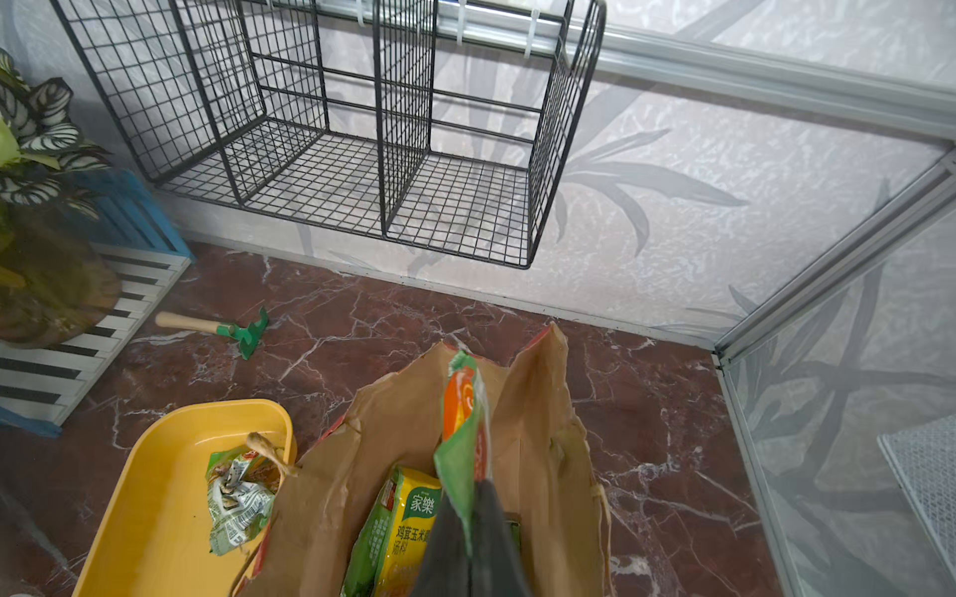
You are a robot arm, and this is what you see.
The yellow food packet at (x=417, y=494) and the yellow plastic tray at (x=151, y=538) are 30.7 cm apart.
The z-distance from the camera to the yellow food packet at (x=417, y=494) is 32.4 cm.
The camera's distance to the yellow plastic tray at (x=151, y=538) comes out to 36.6 cm.
